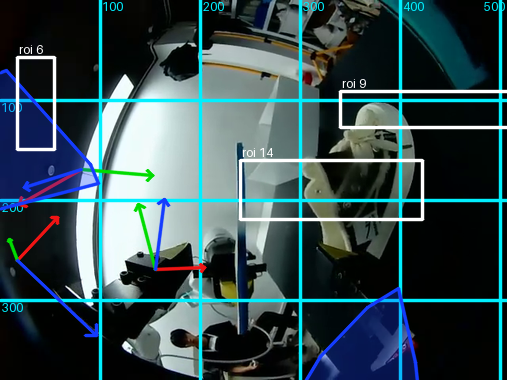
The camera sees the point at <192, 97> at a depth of 1.65m.
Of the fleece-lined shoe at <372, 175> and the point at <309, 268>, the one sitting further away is the point at <309, 268>.
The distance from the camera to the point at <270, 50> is 1.58m.
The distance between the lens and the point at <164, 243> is 1.50m.
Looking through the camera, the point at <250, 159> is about 1.68m away.
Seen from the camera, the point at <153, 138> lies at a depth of 1.57m.
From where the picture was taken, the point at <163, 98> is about 1.62m away.
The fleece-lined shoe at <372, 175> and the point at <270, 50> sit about 2.25m from each other.
